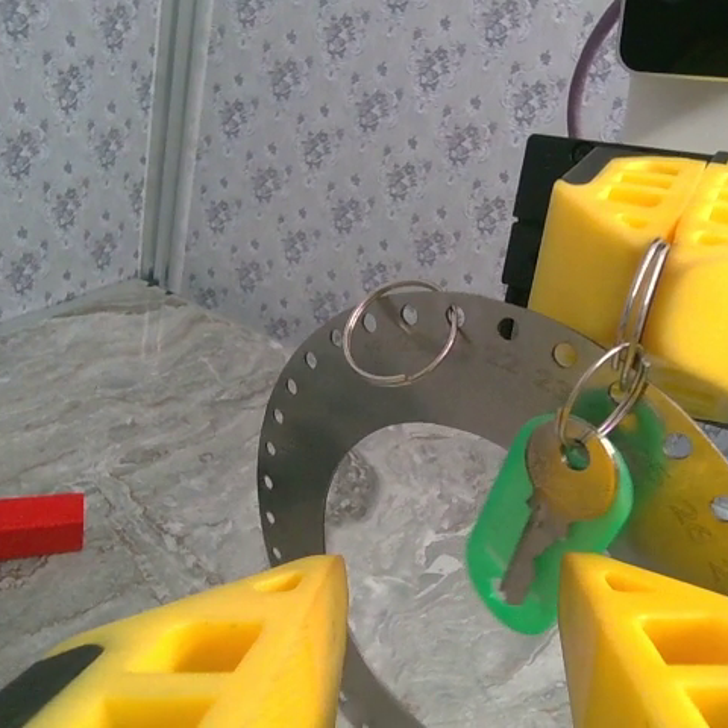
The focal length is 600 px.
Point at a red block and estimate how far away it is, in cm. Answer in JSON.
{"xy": [26, 524], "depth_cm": 39.1}
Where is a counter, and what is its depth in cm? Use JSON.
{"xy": [102, 439], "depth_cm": 51.6}
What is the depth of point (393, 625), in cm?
44.5
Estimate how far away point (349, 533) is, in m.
0.512
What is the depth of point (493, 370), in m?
0.128
